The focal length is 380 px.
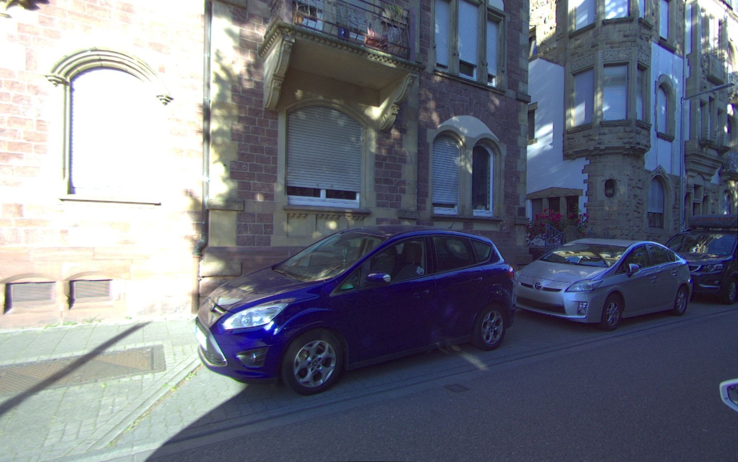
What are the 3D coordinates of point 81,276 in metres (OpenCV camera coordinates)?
(-4.39, 0.62, 5.71)

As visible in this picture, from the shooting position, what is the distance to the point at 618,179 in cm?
1415

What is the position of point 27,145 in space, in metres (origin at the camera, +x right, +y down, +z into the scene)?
(-4.91, -1.20, 5.39)

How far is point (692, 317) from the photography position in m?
7.33

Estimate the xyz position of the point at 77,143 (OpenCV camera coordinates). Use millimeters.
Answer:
(-4524, -1337, 5818)

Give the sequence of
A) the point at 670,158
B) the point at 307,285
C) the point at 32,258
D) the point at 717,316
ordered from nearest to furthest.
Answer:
1. the point at 307,285
2. the point at 32,258
3. the point at 717,316
4. the point at 670,158

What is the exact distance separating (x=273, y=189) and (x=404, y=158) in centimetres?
311

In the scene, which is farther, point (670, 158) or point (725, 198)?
point (725, 198)

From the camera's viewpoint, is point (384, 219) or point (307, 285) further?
point (384, 219)

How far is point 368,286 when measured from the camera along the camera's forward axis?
13.1 feet

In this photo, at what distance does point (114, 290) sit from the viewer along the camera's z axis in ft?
19.2

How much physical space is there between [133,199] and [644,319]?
921cm

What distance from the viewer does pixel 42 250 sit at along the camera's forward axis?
17.8 feet

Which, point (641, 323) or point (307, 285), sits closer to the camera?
point (307, 285)

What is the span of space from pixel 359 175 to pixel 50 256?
531 centimetres

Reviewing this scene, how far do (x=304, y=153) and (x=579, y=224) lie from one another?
9980 mm

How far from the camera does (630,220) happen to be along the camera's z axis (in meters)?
14.4

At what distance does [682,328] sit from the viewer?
6505 mm

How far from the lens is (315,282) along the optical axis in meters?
3.80

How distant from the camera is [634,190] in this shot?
14.6m

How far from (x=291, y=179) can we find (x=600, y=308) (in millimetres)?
5874

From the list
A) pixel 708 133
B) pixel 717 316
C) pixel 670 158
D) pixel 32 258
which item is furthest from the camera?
pixel 708 133

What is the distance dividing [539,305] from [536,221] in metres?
7.88
